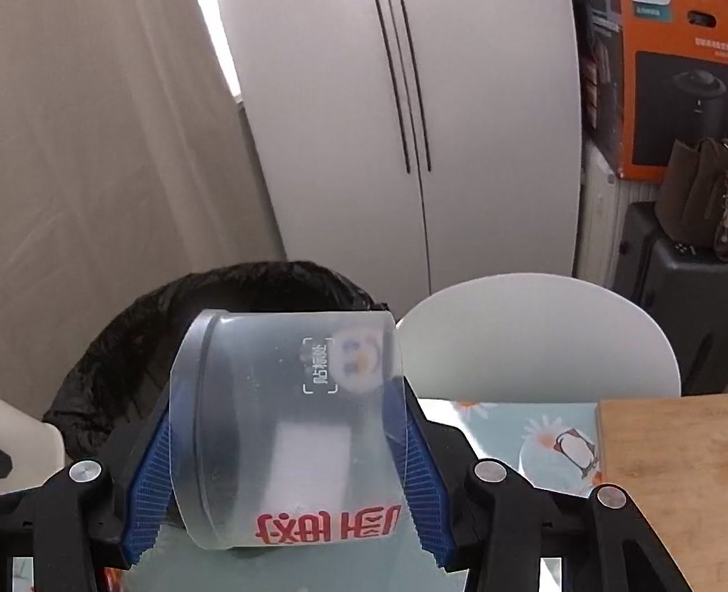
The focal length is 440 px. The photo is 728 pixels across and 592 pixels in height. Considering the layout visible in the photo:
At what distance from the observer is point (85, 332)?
2.264 ft

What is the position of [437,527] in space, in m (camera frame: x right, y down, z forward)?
(0.015, 0.043, 0.074)

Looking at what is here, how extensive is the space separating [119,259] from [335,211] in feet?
2.52

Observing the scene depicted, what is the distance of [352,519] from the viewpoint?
0.10 m

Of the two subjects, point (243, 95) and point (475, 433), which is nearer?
point (475, 433)

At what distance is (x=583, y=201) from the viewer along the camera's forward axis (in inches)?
47.60

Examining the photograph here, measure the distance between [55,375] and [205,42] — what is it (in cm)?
96.1

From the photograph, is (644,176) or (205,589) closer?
(205,589)

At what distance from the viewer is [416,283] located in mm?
1521

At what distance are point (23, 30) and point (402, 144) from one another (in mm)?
1009

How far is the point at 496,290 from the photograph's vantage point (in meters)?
0.52

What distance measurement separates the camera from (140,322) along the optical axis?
377 millimetres

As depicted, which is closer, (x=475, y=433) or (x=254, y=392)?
(x=254, y=392)

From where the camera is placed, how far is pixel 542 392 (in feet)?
1.69

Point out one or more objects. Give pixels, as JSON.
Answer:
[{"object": "clear plastic cup", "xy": [283, 431]}]

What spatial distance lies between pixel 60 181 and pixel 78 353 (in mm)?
320

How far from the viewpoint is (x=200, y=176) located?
1.03 meters

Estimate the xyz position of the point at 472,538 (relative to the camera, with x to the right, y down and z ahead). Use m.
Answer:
(0.020, 0.042, 0.067)
